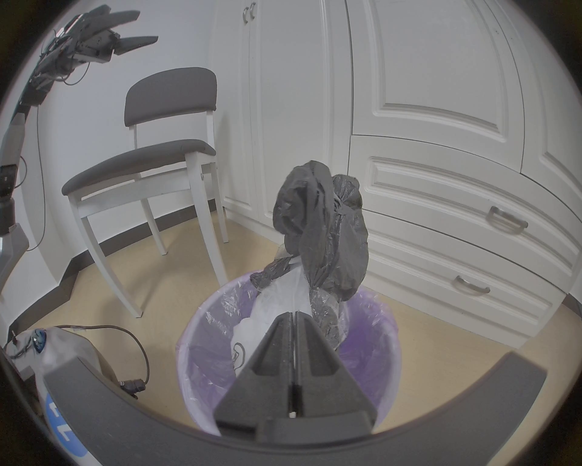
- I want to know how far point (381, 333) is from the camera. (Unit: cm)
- 14.0 centimeters
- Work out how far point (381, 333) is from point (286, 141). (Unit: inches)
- 20.7 inches
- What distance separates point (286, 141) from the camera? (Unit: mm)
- 458 millimeters
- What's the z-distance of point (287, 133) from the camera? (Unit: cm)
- 44.3 centimeters
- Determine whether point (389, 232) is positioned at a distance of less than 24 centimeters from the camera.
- No
